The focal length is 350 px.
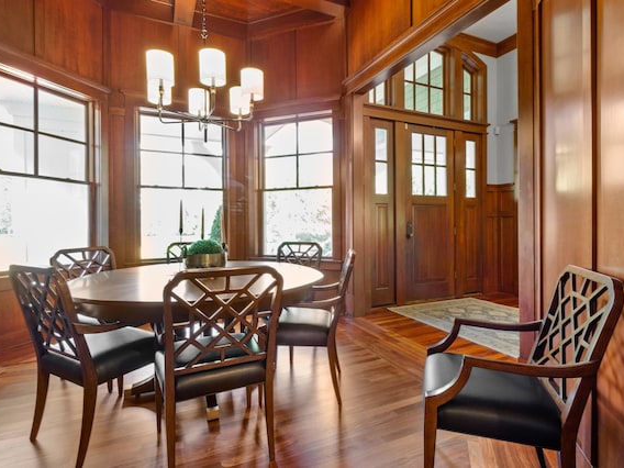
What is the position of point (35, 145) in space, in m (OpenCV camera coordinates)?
(-2.52, -0.81, 3.13)

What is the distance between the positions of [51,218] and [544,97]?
4.03 m

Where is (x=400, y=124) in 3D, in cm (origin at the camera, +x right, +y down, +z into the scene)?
(109, -136, 437)

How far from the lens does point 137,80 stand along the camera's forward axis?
12.3ft

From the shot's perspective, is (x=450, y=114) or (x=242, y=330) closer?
(x=242, y=330)

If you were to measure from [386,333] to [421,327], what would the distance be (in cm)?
43

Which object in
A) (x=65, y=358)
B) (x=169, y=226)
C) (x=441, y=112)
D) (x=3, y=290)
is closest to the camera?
(x=65, y=358)

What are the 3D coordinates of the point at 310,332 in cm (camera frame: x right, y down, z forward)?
(-1, 59, 209)

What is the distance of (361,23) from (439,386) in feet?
11.4

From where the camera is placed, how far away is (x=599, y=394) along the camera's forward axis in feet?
4.57

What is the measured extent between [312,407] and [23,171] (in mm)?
3185

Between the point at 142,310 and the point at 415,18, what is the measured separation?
2.80 metres

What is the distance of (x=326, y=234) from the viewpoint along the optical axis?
162 inches

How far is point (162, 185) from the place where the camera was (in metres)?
3.95

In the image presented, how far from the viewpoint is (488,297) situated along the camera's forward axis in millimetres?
4916

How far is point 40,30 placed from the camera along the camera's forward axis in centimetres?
308

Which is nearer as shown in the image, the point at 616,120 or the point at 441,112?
the point at 616,120

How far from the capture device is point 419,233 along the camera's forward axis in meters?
4.57

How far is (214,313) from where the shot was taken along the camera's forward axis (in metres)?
1.47

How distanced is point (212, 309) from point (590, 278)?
1478 millimetres

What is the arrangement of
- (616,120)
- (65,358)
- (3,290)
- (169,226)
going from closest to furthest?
(616,120), (65,358), (3,290), (169,226)

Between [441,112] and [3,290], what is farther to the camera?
[441,112]

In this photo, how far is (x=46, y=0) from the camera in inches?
123
